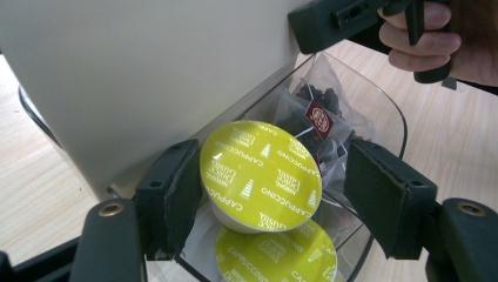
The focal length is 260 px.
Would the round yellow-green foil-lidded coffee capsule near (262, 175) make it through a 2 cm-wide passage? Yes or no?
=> No
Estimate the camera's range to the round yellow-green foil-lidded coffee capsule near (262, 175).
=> About 87 mm
